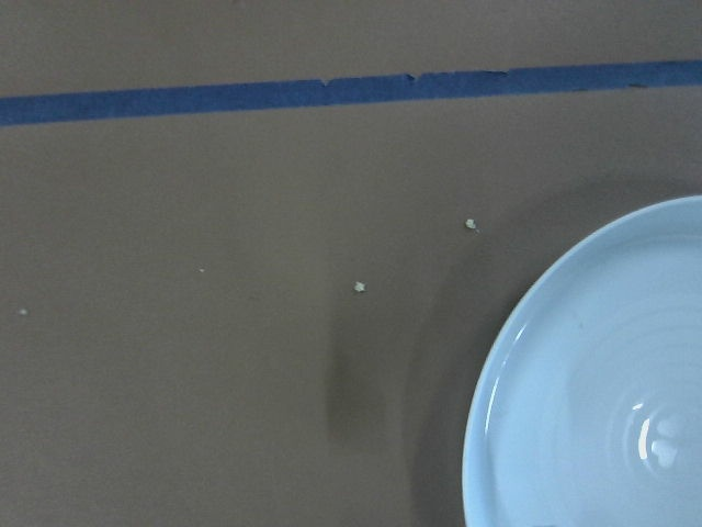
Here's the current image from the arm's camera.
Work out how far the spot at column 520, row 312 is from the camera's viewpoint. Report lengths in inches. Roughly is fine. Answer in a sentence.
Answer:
In camera coordinates, the spot at column 520, row 312 has a depth of 7 in.
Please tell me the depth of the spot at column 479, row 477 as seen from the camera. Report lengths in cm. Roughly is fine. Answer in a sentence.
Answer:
The distance between the lens and the spot at column 479, row 477 is 18 cm.
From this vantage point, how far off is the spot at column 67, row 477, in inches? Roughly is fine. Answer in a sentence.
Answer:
The spot at column 67, row 477 has a depth from the camera of 7 in.
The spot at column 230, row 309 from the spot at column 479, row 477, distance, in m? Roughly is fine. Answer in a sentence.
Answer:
From the spot at column 230, row 309 to the spot at column 479, row 477 it is 0.11 m.
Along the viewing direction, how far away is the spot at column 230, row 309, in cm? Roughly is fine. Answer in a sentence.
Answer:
In this image, the depth of the spot at column 230, row 309 is roughly 18 cm.
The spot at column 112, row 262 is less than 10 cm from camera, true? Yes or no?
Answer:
no
